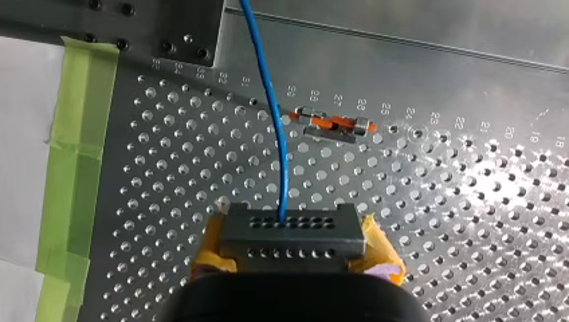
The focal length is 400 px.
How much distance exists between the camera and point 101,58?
355mm

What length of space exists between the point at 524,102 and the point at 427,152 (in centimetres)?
8.3

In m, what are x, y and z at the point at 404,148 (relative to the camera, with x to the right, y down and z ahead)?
(0.098, -0.020, 0.336)

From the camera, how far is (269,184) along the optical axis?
35.1cm

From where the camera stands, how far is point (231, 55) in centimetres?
34.4

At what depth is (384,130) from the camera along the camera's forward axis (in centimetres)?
33.7

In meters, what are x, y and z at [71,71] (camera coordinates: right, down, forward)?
(-0.190, -0.089, 0.359)

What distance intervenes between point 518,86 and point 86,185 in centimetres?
37.7

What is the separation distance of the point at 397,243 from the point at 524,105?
150 mm

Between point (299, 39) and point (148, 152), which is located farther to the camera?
point (148, 152)

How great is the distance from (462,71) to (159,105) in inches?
10.07

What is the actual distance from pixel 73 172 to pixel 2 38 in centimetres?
13.7

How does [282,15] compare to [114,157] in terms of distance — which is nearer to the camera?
[282,15]

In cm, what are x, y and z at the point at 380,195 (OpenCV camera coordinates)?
(8.0, 1.9, 34.2)

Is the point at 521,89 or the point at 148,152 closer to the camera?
the point at 521,89

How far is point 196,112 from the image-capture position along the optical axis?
1.152 ft

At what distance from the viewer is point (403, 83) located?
33.2 centimetres

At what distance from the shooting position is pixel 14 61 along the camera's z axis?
365mm

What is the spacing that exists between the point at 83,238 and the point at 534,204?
392 millimetres

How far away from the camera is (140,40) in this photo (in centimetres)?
35.0

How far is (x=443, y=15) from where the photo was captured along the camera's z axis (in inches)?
12.75
